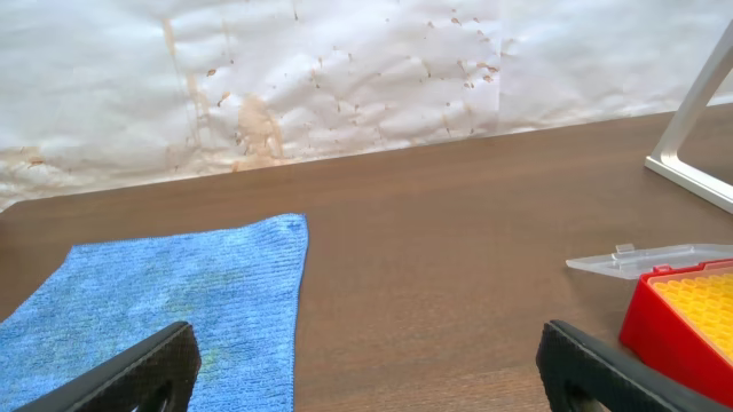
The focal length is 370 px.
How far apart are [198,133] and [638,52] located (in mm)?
710

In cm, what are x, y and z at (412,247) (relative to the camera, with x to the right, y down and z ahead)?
(5.8, 4.3, 39.7)

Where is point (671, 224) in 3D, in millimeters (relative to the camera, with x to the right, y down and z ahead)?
(323, 18, 380)

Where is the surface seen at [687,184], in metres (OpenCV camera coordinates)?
(0.380, -0.027, 0.425)

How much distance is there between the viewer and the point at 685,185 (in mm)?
427

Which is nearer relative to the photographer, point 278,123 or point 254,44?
point 254,44

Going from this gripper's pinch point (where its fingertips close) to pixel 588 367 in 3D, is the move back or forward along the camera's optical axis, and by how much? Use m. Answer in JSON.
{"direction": "back", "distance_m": 0.024}

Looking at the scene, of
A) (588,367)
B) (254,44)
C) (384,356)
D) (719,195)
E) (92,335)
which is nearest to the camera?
(588,367)

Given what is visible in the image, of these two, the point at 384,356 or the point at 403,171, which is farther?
the point at 403,171

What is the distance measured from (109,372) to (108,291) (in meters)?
0.385

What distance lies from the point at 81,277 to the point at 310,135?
0.360 m

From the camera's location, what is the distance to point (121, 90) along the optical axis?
0.547 m

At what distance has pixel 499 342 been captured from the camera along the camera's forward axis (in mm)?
286

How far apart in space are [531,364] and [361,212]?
25.8cm

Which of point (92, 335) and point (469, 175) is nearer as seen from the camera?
point (92, 335)

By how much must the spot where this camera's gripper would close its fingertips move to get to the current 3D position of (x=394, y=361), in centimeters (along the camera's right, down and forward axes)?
(2.7, 8.1, 18.6)

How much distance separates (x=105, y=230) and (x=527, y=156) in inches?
23.74

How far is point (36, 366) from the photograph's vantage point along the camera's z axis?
0.312 meters

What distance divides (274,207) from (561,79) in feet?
1.627

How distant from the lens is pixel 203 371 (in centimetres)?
29.0

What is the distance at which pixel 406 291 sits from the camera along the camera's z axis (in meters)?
0.343

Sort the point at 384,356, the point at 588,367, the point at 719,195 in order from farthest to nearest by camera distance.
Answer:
the point at 719,195, the point at 384,356, the point at 588,367

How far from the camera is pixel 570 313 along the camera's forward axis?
0.302 meters

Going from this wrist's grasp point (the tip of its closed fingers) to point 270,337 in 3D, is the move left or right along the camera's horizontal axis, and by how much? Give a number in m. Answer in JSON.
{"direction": "left", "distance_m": 0.074}

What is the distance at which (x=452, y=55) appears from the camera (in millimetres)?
563

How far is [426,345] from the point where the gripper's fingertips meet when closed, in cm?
21.5

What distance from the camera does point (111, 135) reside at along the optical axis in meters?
0.575
